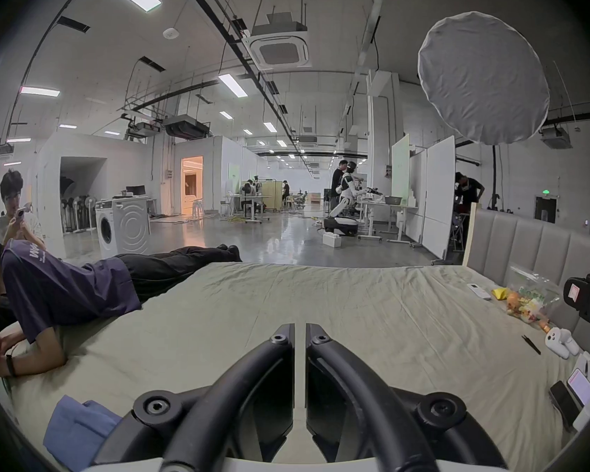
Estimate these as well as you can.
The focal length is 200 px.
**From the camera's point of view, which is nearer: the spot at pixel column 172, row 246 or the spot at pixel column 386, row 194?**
The spot at pixel column 172, row 246

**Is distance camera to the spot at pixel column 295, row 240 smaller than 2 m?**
No

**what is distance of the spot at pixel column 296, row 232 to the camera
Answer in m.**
About 4.41 m

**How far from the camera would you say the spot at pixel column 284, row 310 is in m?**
About 0.60 m

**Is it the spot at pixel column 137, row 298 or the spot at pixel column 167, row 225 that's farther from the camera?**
The spot at pixel column 167, row 225

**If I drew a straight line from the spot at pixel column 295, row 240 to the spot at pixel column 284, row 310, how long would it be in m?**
About 3.09 m

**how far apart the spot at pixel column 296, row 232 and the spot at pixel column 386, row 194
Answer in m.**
About 2.87 m

